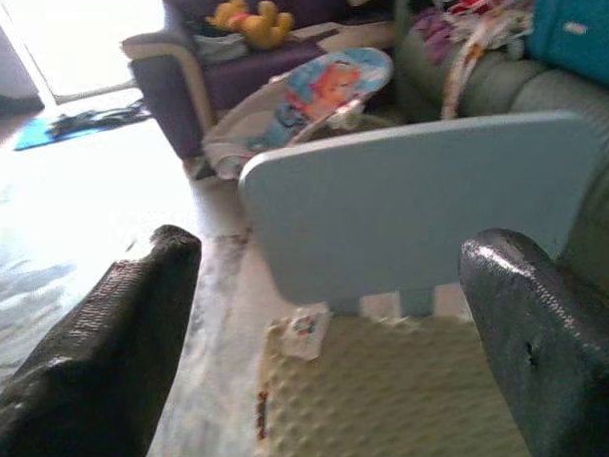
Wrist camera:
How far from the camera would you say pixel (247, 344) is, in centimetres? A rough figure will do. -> Its depth is about 101 cm.
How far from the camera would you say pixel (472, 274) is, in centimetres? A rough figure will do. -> Maybe 10 cm.
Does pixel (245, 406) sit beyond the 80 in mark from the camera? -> no
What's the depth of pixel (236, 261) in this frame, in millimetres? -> The camera is 1231 mm from pixel (236, 261).
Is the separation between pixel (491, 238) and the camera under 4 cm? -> no
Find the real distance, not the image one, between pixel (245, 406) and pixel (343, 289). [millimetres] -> 537 mm or so.
